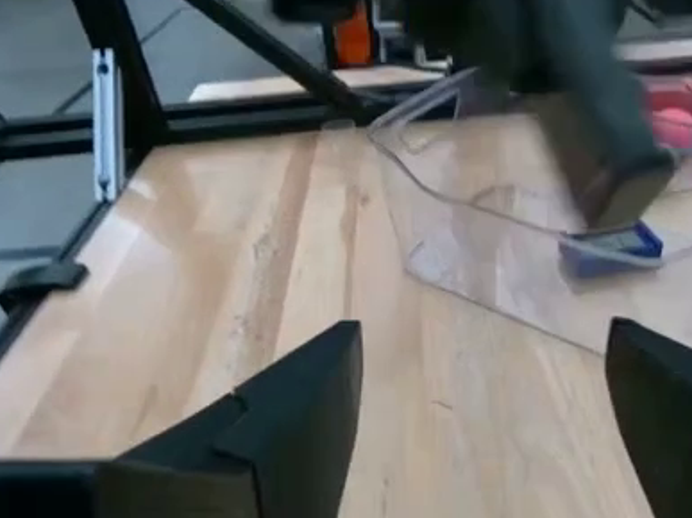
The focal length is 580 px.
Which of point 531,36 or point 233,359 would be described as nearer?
point 531,36

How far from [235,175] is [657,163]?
0.48m

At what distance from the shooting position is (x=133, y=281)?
0.46m

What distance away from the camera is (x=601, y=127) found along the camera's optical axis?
13.8 cm

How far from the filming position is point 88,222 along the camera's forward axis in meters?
0.54

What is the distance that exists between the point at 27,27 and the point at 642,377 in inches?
172.49

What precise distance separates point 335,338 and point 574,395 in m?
0.25

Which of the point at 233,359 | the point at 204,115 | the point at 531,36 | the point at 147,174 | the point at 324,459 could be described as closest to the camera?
the point at 324,459

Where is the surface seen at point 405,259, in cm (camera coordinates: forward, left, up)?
(41.3, -4.3, 0.0)

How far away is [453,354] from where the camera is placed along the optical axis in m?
0.34

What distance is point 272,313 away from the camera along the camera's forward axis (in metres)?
0.40

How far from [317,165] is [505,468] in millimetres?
363

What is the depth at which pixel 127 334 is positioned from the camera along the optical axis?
40.9 centimetres

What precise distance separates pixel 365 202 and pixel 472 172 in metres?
0.10

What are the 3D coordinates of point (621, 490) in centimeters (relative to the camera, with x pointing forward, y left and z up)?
(25.8, -12.9, -10.9)

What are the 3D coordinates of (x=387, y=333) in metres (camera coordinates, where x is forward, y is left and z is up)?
(0.370, -0.027, -0.047)

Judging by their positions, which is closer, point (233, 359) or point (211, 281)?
point (233, 359)

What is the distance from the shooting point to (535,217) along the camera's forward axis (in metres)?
0.44

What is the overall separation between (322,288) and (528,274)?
14.8cm

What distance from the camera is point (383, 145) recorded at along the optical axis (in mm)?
358

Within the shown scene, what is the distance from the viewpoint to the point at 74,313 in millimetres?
439

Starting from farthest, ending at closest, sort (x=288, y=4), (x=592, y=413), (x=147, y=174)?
(x=147, y=174)
(x=592, y=413)
(x=288, y=4)

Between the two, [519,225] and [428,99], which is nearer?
[519,225]
